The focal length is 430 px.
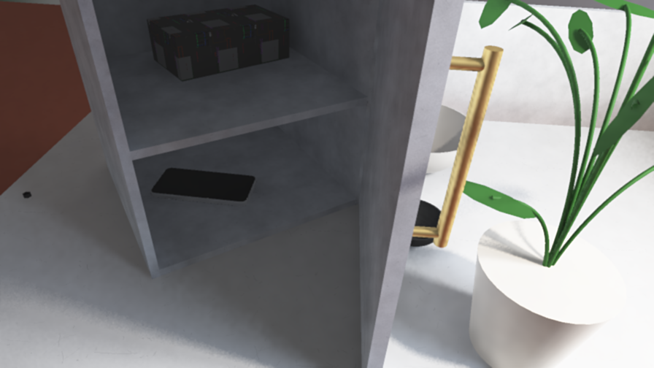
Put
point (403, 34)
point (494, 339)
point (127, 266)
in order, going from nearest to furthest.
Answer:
point (403, 34) < point (494, 339) < point (127, 266)

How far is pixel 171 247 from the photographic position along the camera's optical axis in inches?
21.62

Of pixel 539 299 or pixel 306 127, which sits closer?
pixel 539 299

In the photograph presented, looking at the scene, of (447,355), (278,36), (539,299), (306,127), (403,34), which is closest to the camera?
(403,34)

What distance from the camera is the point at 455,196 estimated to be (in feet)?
0.99

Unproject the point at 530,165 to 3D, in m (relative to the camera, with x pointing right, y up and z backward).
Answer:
(0.362, 0.033, -0.774)

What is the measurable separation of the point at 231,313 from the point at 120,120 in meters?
0.23

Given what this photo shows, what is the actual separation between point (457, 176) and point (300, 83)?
335 millimetres

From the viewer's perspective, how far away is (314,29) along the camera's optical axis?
61.7 centimetres

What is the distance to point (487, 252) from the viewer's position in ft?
1.37

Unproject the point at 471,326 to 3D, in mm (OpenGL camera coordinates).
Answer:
(154, -152, -461)

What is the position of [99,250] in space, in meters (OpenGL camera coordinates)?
(-0.289, -0.085, -0.553)

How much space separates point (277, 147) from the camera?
2.491ft

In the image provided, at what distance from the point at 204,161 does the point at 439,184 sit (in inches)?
15.22

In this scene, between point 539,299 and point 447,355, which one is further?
point 447,355

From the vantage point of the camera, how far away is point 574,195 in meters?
0.37

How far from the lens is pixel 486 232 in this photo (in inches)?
17.36

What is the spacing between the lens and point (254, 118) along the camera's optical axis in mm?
491

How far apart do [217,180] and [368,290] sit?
0.33m

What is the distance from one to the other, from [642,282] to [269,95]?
531mm

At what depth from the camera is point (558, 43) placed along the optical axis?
1.090 ft

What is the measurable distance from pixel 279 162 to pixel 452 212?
0.45m

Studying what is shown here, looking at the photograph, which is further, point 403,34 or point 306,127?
point 306,127
